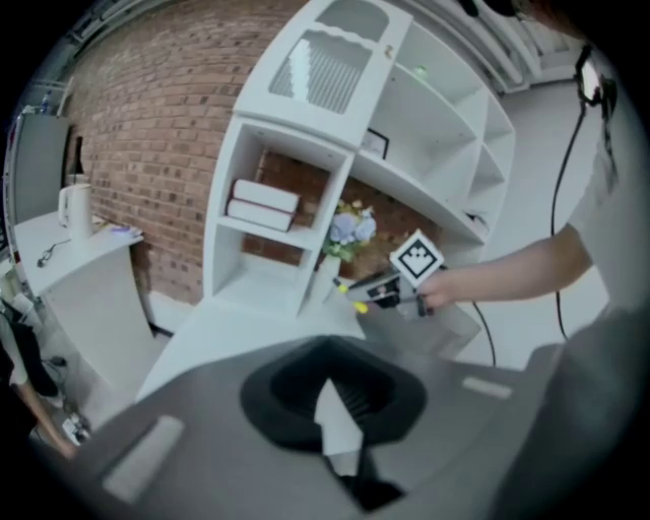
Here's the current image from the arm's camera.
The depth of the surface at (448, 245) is 69.6 cm.
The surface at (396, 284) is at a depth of 26.3 cm.
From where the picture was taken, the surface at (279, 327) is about 42.3 cm away.
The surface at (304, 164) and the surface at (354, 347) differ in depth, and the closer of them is the surface at (354, 347).
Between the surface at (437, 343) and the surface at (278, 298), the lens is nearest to the surface at (437, 343).
